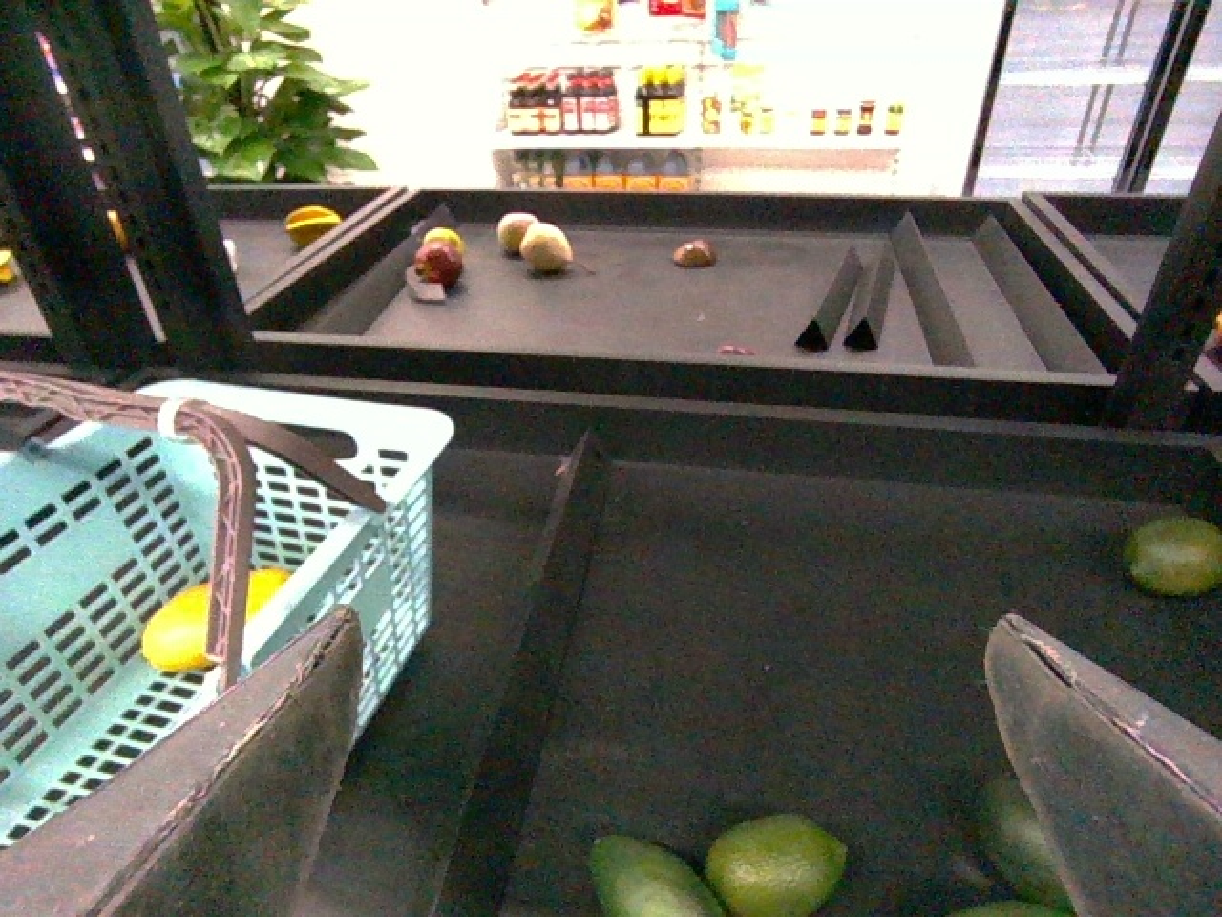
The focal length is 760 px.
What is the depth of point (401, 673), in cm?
60.1
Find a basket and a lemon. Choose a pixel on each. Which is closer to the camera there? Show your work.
Basket: at (111, 524), depth ≈ 58.0 cm
Lemon: at (774, 868), depth ≈ 42.5 cm
Comparison: 42.5 < 58.0
Closer: lemon
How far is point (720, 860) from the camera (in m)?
0.439
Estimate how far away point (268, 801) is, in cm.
7.6
